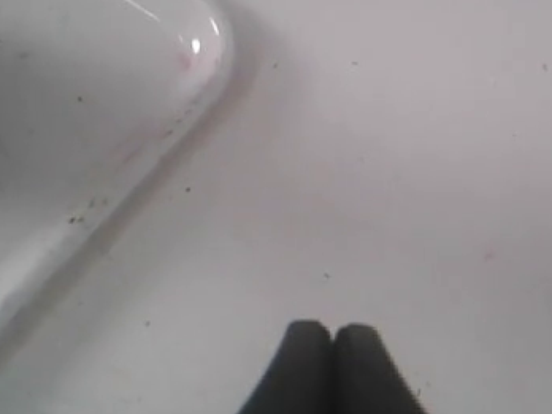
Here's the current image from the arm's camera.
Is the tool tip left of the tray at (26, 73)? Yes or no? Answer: No
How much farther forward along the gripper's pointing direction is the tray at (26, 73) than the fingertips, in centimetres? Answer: 16.9
